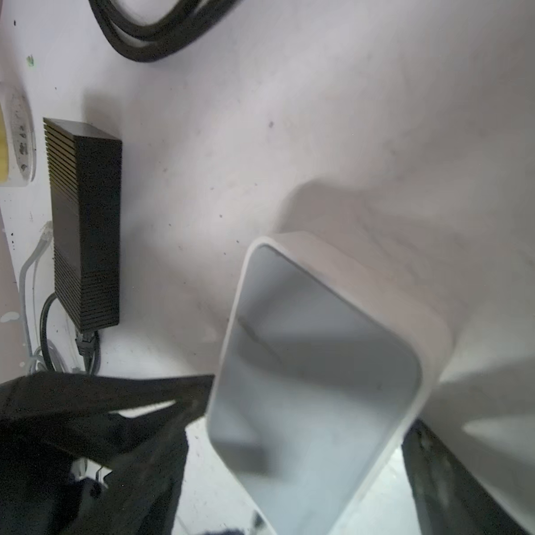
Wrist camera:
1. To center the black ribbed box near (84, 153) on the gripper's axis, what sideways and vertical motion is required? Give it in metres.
left: 0.133 m; up: 0.060 m
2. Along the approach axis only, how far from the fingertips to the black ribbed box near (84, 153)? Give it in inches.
5.5 in
